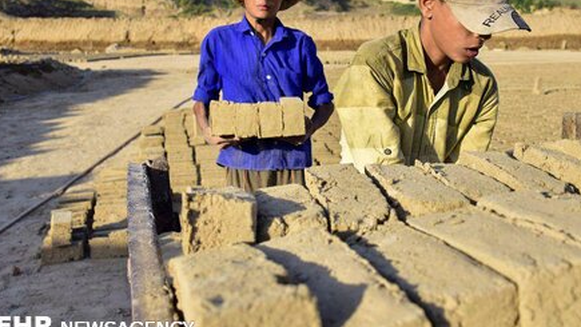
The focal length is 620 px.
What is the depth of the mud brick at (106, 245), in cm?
473.0
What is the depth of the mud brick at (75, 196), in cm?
556.2
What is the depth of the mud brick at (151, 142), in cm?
752.3
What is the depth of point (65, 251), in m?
4.641
